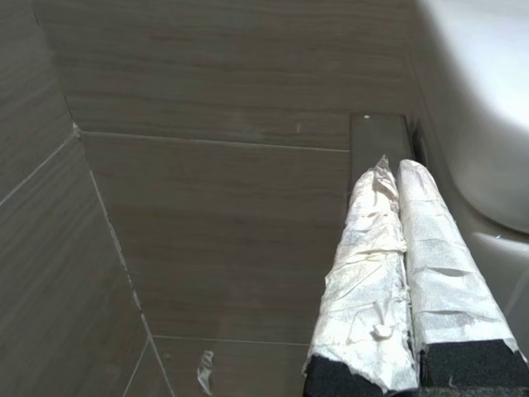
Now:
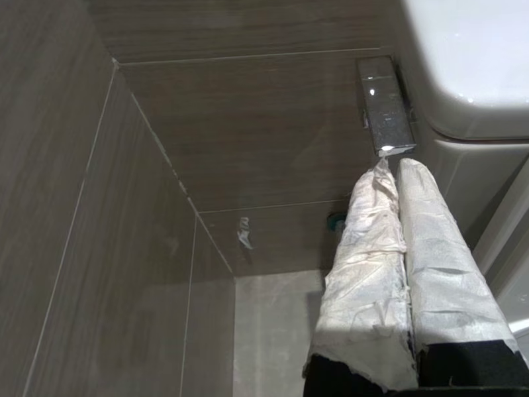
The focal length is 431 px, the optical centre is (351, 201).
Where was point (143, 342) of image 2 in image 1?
out of view
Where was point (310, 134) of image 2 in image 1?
[304, 253]
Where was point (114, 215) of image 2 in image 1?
out of view
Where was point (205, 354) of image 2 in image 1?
out of view
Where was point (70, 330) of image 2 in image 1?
out of view
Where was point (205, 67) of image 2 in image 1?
[184, 150]
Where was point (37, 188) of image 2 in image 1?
out of view
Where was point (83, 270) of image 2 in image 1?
out of view
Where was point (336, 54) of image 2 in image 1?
[345, 154]
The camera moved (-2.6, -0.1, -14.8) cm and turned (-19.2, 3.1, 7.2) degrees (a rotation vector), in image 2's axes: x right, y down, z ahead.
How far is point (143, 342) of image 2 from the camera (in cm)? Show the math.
In image 1: out of view, so can't triangulate
Estimated depth ≈ 50.3 cm
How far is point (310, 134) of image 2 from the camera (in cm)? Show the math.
In image 1: (304, 253)
Lens distortion: small
With the camera's turn undone = (304, 253) rotated by (19.2, -3.1, -7.2) degrees = (277, 114)
Shift in x = 277 − 310 = -33 px
Pixels from centre = 277 − 351 = -74 px
Depth = (focal length × move right − pixels from centre × move ahead) / shift = (431 × (-2.6) − (-74) × (-14.8)) / (-33) = (-1120.6 − 1095.2) / (-33) = -2215.8 / (-33) = 67.1 cm
